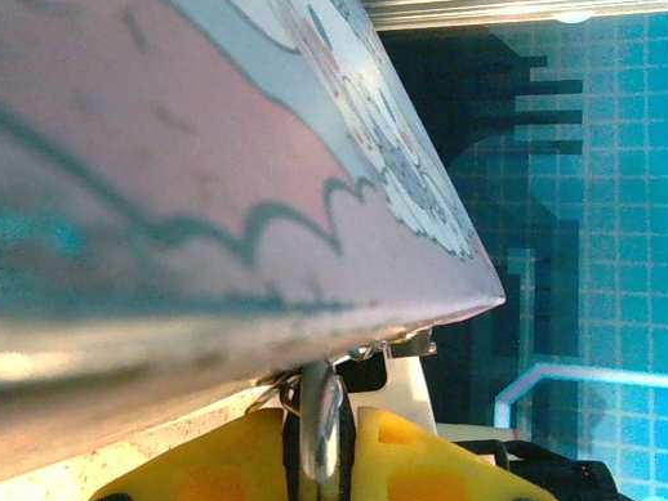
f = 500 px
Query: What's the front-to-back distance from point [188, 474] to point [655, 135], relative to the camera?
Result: 58.4 cm
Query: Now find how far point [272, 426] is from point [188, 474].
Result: 1.7 cm
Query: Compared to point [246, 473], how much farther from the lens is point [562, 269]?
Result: 57.9 cm
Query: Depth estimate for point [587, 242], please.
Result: 64.6 cm
